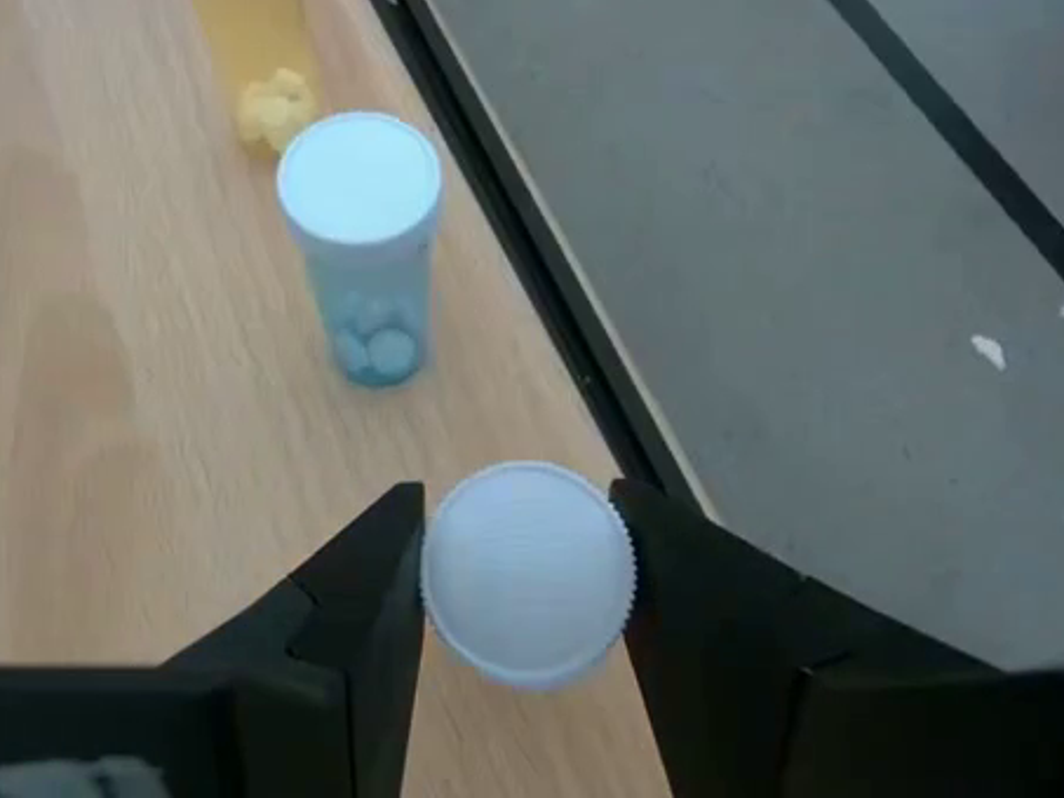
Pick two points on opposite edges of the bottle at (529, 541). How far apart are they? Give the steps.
True span ≈ 2.7 cm
Edge pixels: (529, 461), (529, 688)
Span in pixels = 688 − 461 = 227 px
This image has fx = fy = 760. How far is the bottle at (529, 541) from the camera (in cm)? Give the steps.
Distance from the camera = focal length × true span / span in pixels = 760 × 2.7 / 227 = 9.0 cm
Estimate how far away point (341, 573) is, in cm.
7.4
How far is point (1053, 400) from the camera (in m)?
1.163
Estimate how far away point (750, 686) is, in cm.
6.5
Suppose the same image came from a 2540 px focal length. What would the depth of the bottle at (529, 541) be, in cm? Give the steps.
Distance from the camera = focal length × true span / span in pixels = 2540 × 2.7 / 227 = 30.2 cm
